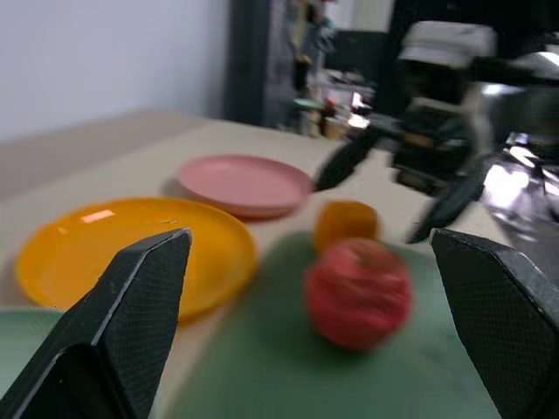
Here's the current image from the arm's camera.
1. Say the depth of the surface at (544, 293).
64 mm
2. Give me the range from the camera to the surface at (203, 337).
242 mm
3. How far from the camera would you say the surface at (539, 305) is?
61 mm
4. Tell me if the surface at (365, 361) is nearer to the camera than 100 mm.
No
